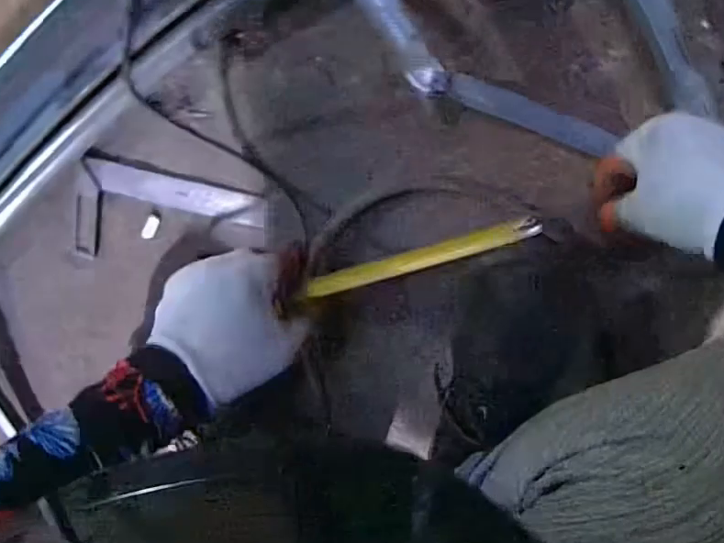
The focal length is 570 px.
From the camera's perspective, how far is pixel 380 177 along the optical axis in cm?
49.8

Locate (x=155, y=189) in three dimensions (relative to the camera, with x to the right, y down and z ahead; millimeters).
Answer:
(-204, -76, 523)

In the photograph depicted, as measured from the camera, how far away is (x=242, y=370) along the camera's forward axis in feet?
1.302

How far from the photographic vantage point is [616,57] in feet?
1.448

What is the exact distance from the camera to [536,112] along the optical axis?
1.522 ft

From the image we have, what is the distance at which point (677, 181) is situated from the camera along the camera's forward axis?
1.020 feet

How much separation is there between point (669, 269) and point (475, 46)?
301 mm

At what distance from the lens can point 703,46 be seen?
43.2 centimetres

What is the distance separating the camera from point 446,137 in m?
0.481

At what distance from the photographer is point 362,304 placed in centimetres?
55.2

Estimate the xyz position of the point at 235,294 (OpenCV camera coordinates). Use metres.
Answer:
(-0.087, 0.016, 0.381)

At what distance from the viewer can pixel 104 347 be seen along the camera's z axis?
0.602 m

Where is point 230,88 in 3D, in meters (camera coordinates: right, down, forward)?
(-0.121, -0.161, 0.479)

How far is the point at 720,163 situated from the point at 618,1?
8.87 inches
